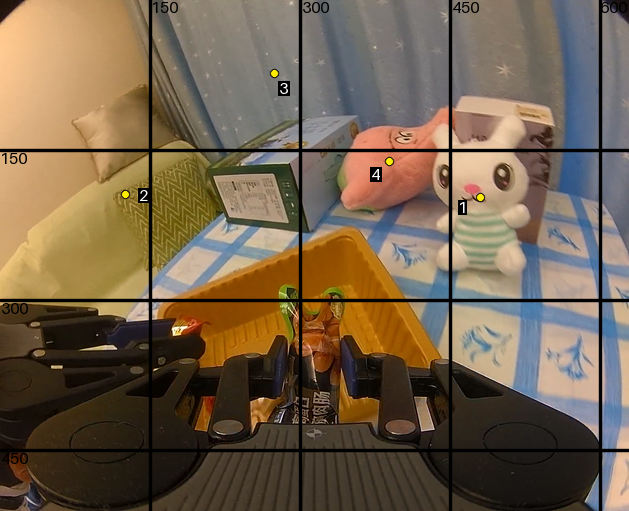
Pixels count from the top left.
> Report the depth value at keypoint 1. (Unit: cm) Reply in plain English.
Approximately 28.1 cm.
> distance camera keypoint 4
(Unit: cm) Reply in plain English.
Roughly 41.3 cm from the viewpoint.
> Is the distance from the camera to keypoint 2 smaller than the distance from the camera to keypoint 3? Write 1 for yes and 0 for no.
0
